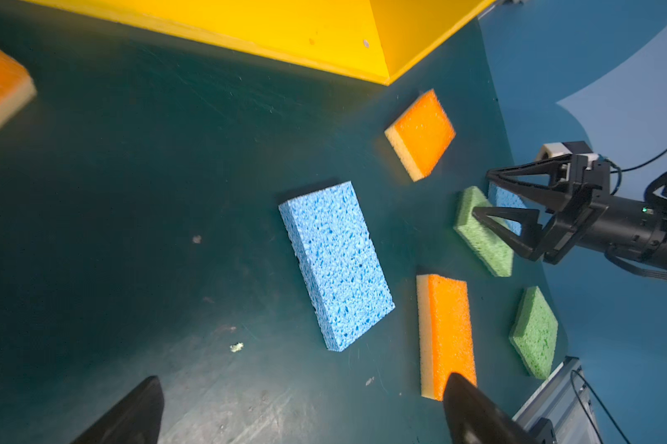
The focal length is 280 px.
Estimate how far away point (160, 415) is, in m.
0.088
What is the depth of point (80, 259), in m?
0.154
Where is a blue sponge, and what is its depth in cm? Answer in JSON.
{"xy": [335, 262], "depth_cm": 23.1}
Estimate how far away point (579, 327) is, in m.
0.519
